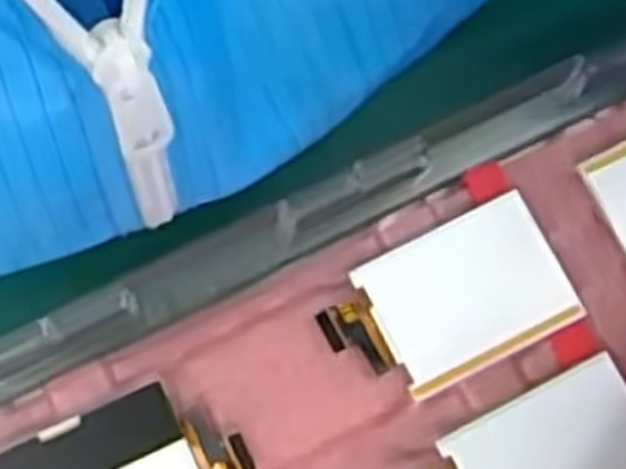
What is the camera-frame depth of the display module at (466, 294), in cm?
27.0
